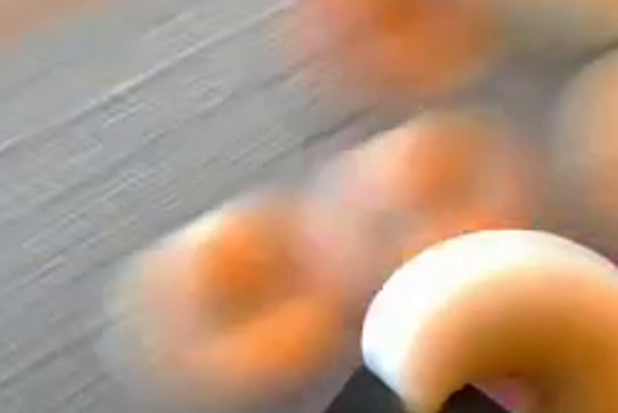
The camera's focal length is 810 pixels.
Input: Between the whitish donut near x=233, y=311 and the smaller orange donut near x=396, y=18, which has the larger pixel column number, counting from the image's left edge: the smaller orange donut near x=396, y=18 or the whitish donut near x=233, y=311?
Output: the smaller orange donut
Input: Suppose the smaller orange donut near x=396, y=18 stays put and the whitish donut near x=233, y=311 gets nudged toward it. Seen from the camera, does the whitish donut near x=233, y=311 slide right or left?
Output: right
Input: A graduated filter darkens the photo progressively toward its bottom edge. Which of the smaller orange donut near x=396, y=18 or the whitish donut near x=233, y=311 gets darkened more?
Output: the whitish donut
